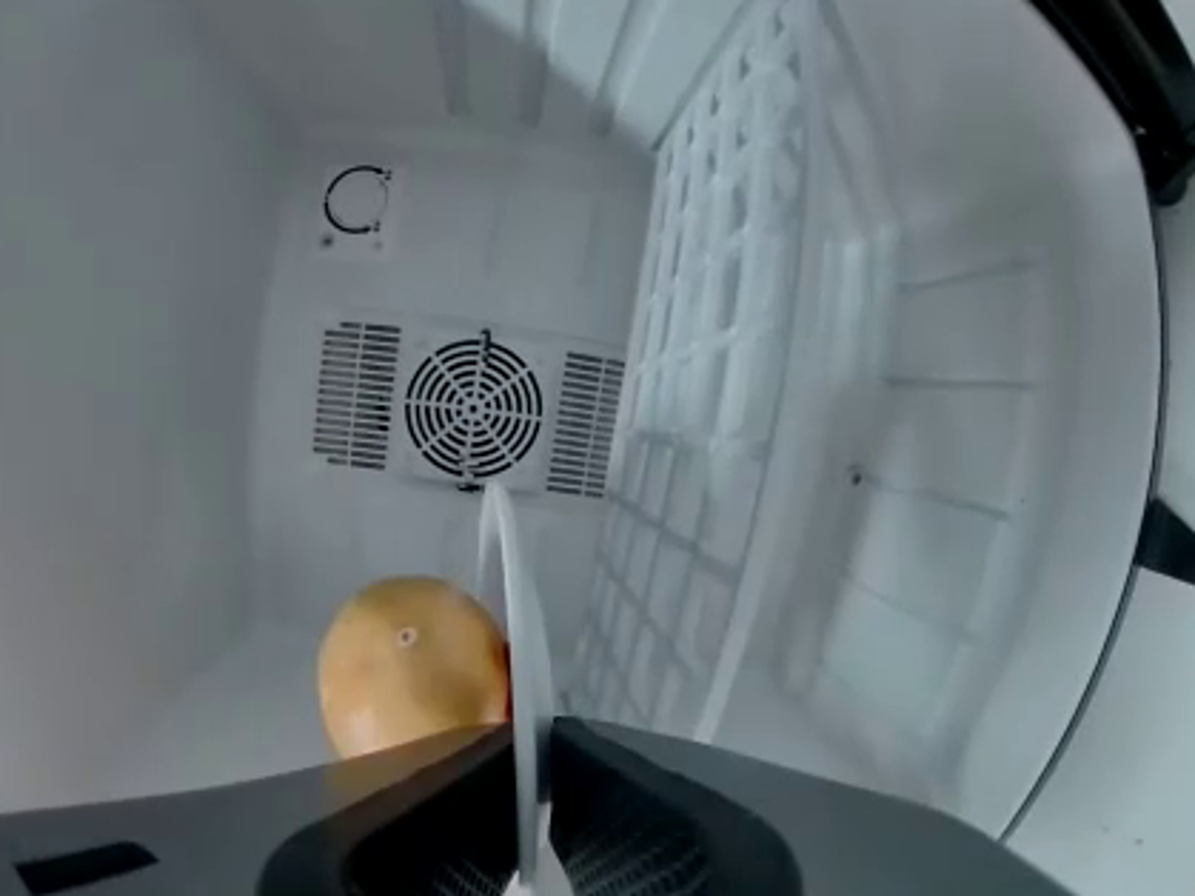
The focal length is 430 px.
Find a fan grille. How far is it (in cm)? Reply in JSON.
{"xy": [472, 398], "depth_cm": 24.3}
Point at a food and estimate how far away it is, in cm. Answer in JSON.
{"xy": [414, 654], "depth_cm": 11.0}
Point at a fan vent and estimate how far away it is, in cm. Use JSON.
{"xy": [357, 378], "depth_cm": 24.1}
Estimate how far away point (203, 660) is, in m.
0.199
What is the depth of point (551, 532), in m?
0.271
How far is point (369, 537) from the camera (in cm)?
26.3
